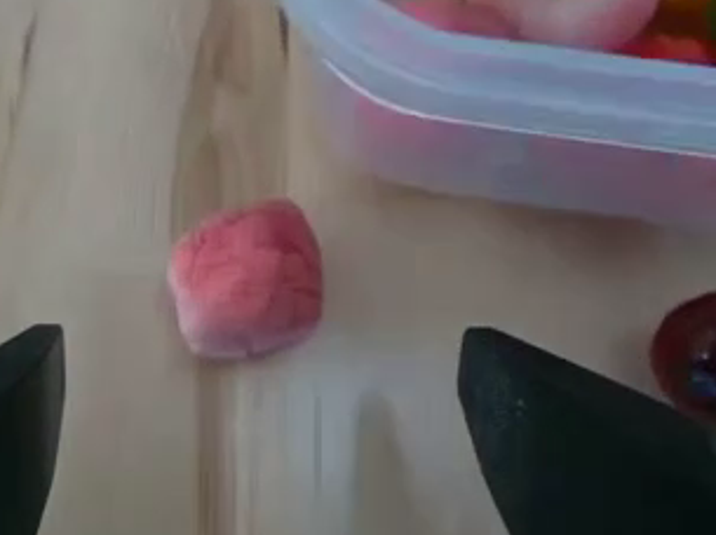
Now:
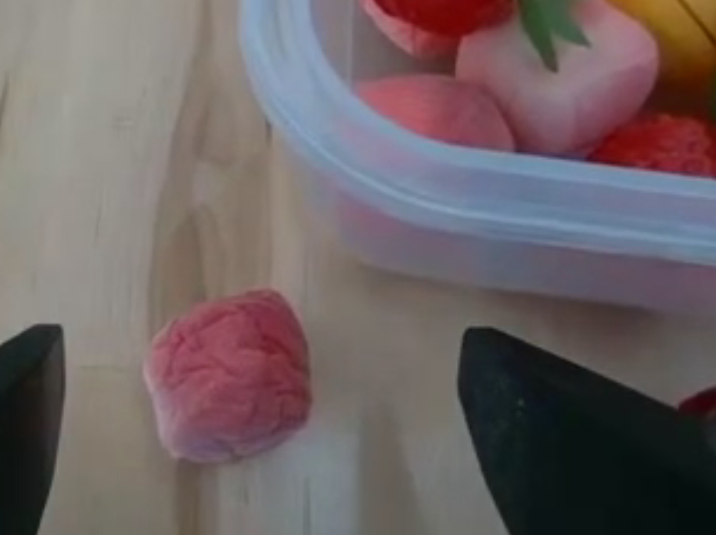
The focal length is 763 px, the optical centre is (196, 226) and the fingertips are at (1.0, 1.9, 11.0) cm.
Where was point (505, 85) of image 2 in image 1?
[512, 4]
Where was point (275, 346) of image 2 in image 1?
[290, 247]
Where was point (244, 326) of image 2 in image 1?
[261, 228]
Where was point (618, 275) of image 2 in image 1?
[618, 187]
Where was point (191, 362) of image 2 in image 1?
[212, 260]
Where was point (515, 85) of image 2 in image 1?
[521, 3]
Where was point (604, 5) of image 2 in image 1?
out of view
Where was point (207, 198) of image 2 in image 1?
[226, 120]
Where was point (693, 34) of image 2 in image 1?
out of view
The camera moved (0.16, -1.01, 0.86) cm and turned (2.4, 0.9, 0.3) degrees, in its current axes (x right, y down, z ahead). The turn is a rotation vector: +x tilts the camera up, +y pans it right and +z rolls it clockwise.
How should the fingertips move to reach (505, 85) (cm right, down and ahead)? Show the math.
Same point in image 1: (512, 4)
Lens distortion: small
With the camera's turn undone = (512, 4) rotated by (-2.4, -0.9, -0.3) degrees = (494, 38)
Disparity in y = 38 − 85 = -47 px
Pixels from centre = 38 − 226 = -188 px
Depth = (focal length × move down − pixels from centre × move ahead) / disparity = (763 × (-1.01) − (-188) × 0.86) / (-47) = (-770.63 − (-161.68)) / (-47) = -608.95 / (-47) = 13.0 cm
Right of the camera = (x − centre x) × depth / focal length = (505 − 196) × 13.0 / 763 = 5.3 cm
Down from the camera = (y − centre y) × depth / focal length = (85 − 226) × 13.0 / 763 = -2.4 cm
From the fingertips = (right, down, depth) − fingertips = (5.3, -2.4, 13.0) − (1.0, 1.9, 11.0) = (4.3, -4.3, 2.0) cm
Is that point where the fingertips would close? no
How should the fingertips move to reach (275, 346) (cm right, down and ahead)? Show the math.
Same point in image 1: (290, 247)
Lens distortion: small
With the camera's turn undone = (290, 247) rotated by (-2.4, -0.9, -0.3) degrees = (278, 279)
Disparity in y = 279 − 346 = -67 px
Pixels from centre = 279 − 226 = 53 px
Depth = (focal length × move down − pixels from centre × move ahead) / disparity = (763 × (-1.01) − 53 × 0.86) / (-67) = (-770.63 − 45.58) / (-67) = -816.21 / (-67) = 12.2 cm
Right of the camera = (x − centre x) × depth / focal length = (275 − 196) × 12.2 / 763 = 1.3 cm
Down from the camera = (y − centre y) × depth / focal length = (346 − 226) × 12.2 / 763 = 1.9 cm
From the fingertips = (right, down, depth) − fingertips = (1.3, 1.9, 12.2) − (1.0, 1.9, 11.0) = (0.3, 0.0, 1.2) cm
Is that point where the fingertips would close? maybe
